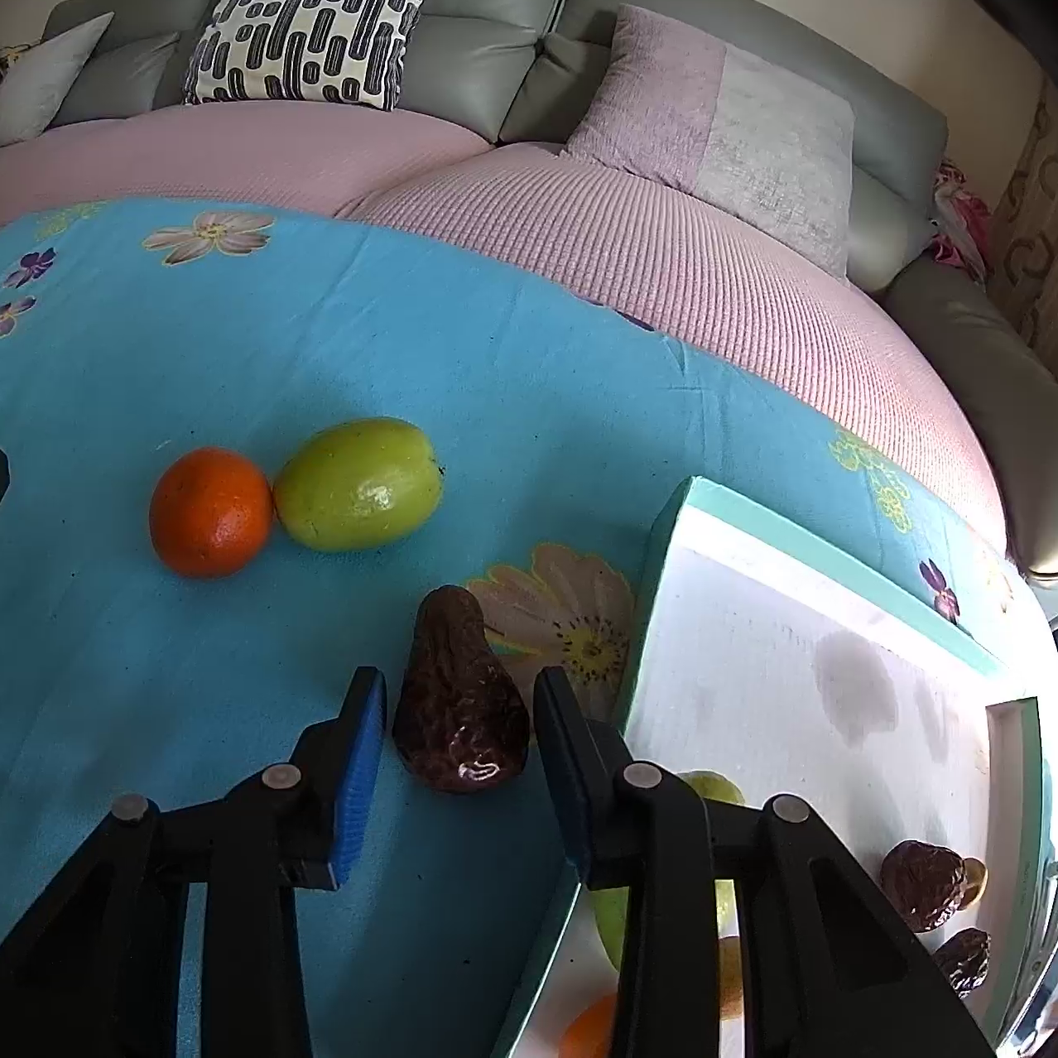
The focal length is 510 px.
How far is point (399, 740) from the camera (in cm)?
11.4
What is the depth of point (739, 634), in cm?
15.8
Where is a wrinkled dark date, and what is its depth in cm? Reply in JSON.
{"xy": [464, 723], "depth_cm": 10.7}
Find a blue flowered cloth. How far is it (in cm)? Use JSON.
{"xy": [36, 675], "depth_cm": 11.0}
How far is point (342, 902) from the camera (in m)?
0.10
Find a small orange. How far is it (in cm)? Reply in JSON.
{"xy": [210, 510], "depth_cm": 12.5}
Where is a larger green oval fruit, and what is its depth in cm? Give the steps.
Pixel: (363, 484)
Endpoints: (277, 512), (436, 459)
Size in the image = sqrt((436 - 277)^2 + (512 - 459)^2) = 168 px
True size ≈ 4.8 cm
Distance from the camera = focal length * true size / size in the image = 510 * 4.8 / 168 = 14.6 cm
